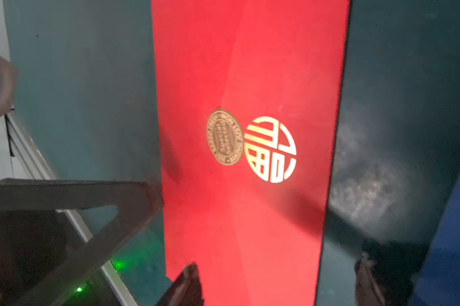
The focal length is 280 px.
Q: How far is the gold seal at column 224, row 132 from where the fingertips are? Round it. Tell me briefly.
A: 6 cm, roughly.
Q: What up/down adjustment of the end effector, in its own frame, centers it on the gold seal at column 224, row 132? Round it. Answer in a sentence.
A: It's 3 cm up.
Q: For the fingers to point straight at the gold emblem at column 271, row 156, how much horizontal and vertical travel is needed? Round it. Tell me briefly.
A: Just 0 cm left and 3 cm up.
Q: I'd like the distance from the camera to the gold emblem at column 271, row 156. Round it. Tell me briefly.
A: Approximately 11 cm.
